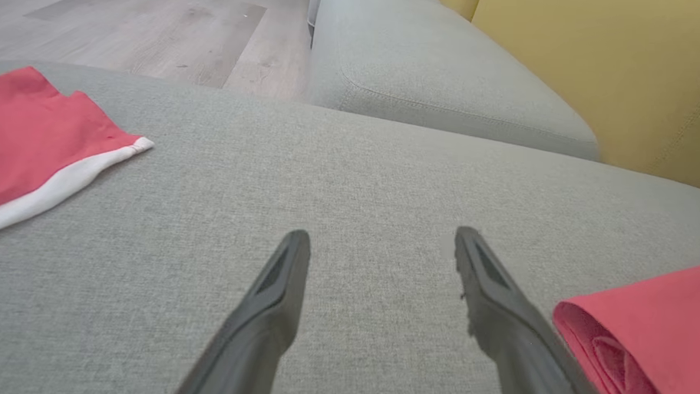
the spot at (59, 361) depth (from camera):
6.1 inches
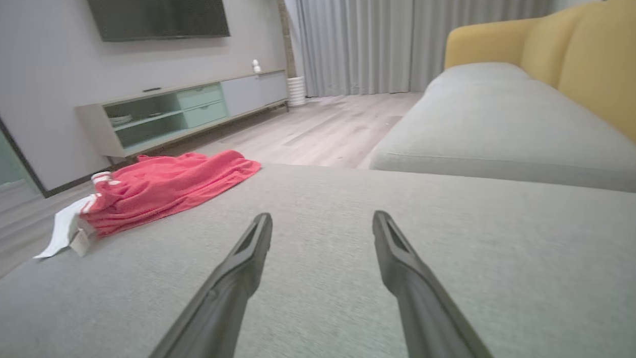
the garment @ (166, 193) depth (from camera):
14.9 inches
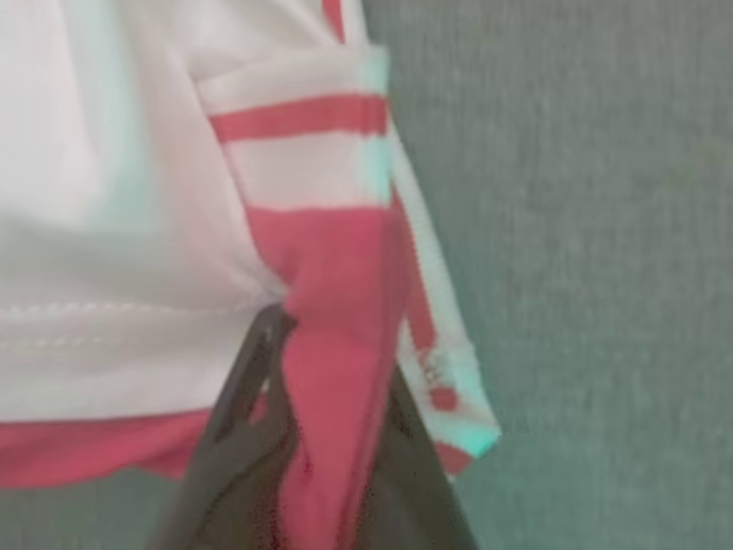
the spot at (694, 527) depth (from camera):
5.9 inches
